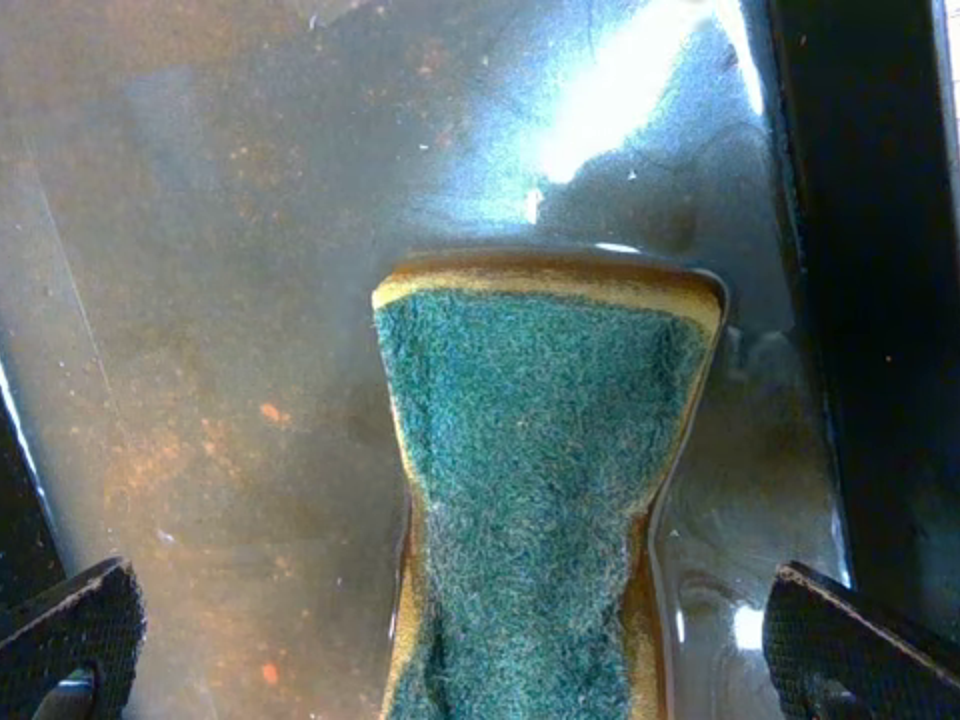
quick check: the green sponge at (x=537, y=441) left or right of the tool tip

right

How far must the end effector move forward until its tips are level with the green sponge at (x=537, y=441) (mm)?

15 millimeters

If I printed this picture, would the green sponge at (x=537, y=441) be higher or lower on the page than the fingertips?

higher

